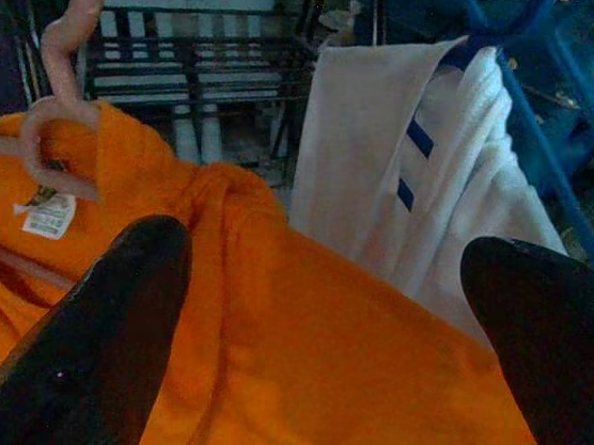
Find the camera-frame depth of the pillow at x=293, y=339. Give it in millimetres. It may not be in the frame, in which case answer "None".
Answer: None
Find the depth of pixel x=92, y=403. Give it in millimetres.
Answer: 57 mm
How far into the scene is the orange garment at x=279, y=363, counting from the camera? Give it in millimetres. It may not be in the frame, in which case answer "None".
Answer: 141 mm
